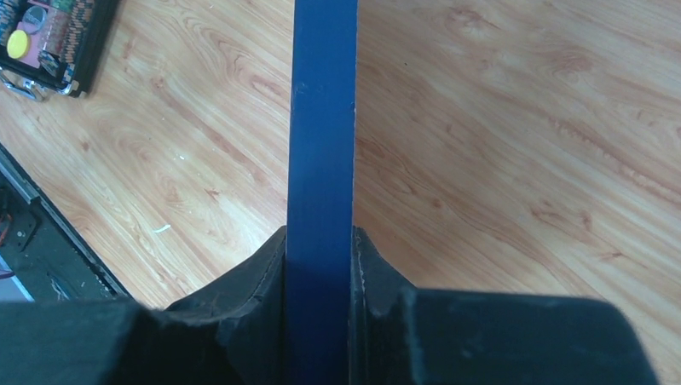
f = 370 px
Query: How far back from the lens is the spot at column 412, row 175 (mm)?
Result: ~411 mm
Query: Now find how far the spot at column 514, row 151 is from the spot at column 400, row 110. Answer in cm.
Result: ~12.9 cm
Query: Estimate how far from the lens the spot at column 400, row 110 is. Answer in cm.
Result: ~42.0 cm
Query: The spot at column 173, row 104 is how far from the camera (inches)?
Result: ~20.7 in
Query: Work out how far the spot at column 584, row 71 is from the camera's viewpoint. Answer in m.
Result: ~0.365 m
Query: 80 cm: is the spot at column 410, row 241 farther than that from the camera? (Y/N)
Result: N
